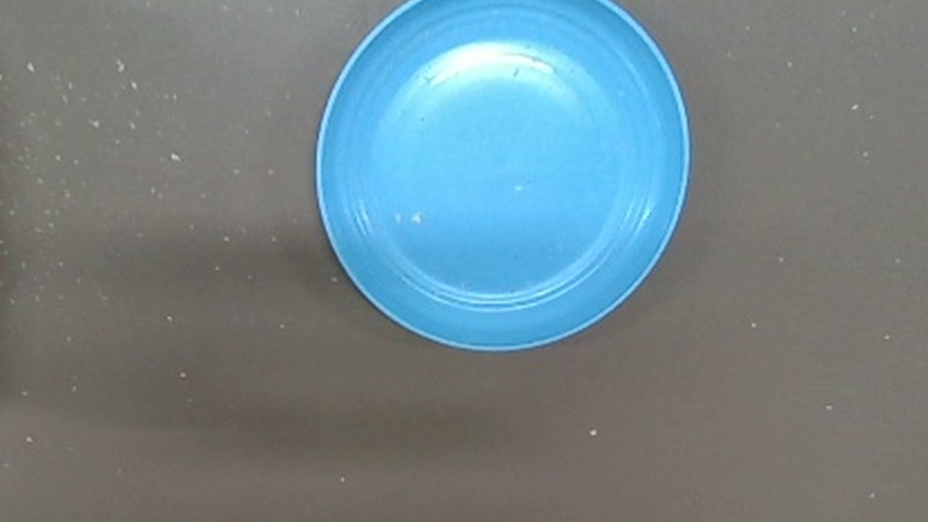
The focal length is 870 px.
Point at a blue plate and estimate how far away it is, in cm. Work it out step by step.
Position in the image: (503, 148)
Endpoints: (317, 161), (688, 161)
Size in the image = 688 - 317 = 371 px
Real size ≈ 19.8 cm
Distance from the camera = focal length * real size / size in the image = 870 * 19.8 / 371 = 46.4 cm
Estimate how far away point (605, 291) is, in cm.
48.9
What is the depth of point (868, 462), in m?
0.552
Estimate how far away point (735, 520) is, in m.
0.566
